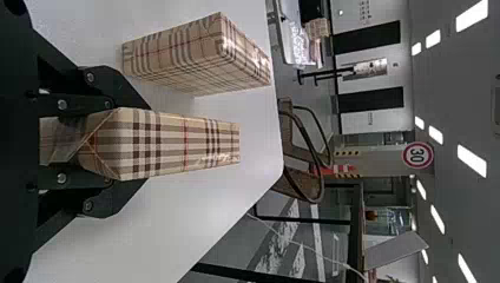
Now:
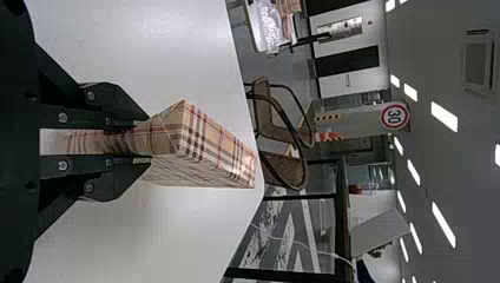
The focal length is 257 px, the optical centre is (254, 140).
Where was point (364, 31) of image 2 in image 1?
[389, 72]
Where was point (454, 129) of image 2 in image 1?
[483, 174]
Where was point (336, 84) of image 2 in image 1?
[358, 121]
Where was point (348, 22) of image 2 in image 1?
[373, 63]
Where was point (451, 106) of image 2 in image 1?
[479, 150]
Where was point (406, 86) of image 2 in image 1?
[431, 128]
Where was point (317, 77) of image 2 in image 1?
[339, 113]
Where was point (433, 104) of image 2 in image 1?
[460, 147]
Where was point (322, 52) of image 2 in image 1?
[346, 89]
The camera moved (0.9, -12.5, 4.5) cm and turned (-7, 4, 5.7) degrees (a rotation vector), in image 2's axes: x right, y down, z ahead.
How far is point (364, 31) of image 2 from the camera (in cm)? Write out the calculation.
In image 1: (389, 72)
Lens distortion: small
Without the rotation = (389, 72) rotated by (7, -4, -5.7) degrees = (363, 27)
Disparity in y = 27 - 31 = -4 px, too small to triangulate
Depth ≈ 872.3 cm
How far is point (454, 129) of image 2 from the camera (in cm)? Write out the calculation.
In image 1: (483, 174)
Lens distortion: small
Without the rotation = (483, 174) rotated by (7, -4, -5.7) degrees = (453, 121)
Disparity in y = 121 - 129 = -8 px, too small to triangulate
Depth ≈ 428.0 cm
